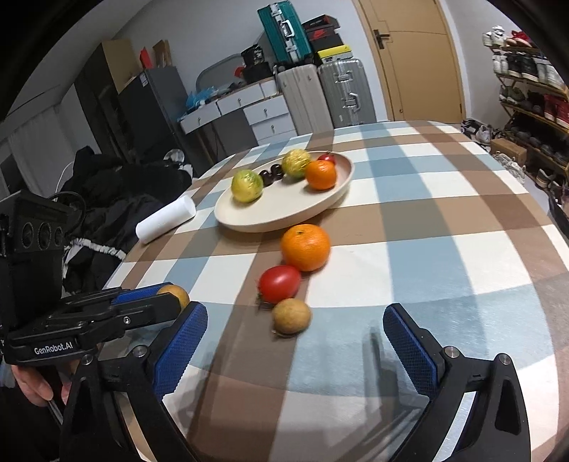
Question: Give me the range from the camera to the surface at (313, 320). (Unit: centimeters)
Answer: approx. 14.9 centimeters

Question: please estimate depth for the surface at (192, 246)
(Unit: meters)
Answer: approx. 0.289 meters

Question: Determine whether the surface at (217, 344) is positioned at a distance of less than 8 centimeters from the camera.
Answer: no

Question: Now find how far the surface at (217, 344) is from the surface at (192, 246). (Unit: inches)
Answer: approx. 7.0 inches

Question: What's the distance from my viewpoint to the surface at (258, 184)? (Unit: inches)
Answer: approx. 11.8 inches

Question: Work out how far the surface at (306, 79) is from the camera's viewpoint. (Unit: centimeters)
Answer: approx. 129.5 centimeters

